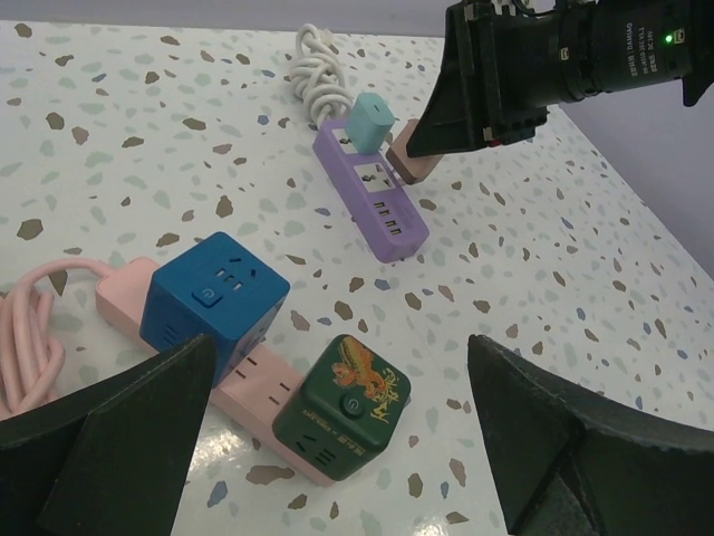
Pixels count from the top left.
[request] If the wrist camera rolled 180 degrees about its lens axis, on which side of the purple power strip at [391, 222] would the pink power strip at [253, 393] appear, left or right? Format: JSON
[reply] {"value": "right"}
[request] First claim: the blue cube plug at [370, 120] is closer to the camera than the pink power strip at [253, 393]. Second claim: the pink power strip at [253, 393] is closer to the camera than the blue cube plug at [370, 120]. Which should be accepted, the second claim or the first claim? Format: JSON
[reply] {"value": "the second claim"}
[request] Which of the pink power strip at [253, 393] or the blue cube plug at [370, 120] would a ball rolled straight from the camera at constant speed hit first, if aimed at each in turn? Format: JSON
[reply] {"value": "the pink power strip"}
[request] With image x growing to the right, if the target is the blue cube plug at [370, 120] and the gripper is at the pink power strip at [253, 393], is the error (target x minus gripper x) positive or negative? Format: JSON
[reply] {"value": "positive"}
